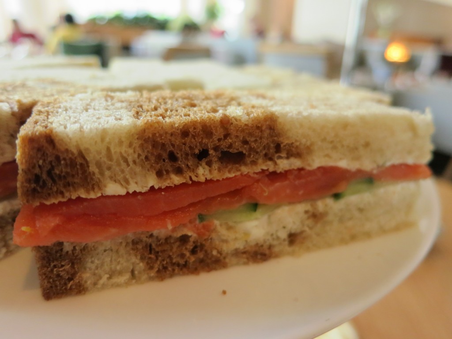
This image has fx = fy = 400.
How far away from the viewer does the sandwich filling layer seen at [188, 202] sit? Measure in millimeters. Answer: 89 millimeters
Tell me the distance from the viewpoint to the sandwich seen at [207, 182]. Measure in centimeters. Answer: 8.9 centimeters
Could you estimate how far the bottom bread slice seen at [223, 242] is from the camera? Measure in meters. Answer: 0.094 meters
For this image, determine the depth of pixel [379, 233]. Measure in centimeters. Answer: 10.8 centimeters
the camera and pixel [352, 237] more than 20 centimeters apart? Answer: no
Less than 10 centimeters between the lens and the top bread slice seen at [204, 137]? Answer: yes
